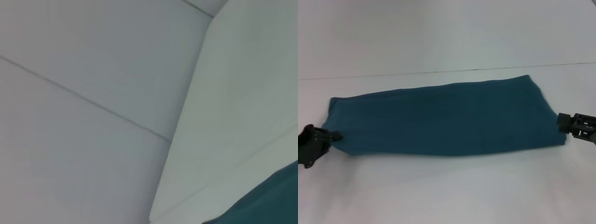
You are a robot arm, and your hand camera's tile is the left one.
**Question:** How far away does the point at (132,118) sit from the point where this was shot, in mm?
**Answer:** 1155mm

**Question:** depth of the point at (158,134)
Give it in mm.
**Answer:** 1167mm

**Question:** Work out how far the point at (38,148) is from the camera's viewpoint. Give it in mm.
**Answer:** 1044mm

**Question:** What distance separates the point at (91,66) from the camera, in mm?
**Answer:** 1161mm

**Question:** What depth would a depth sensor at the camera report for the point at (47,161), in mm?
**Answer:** 1041mm

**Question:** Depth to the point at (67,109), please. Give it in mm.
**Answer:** 1100mm

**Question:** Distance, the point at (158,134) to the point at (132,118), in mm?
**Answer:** 71mm

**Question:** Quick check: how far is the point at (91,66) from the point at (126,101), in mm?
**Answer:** 114mm

